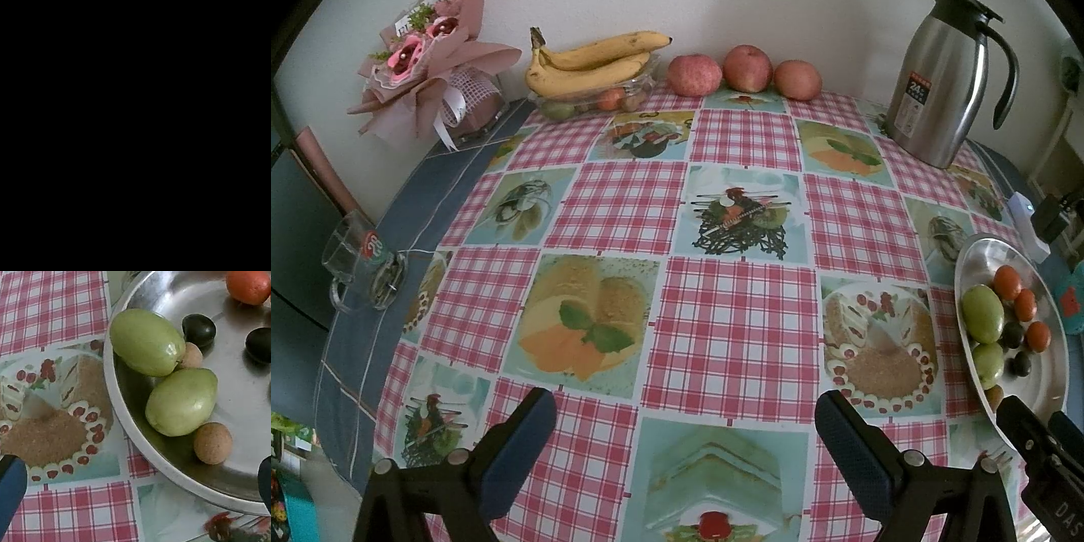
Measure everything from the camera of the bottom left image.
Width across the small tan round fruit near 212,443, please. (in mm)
25 millimetres
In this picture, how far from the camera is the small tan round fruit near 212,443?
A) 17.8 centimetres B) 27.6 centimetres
A)
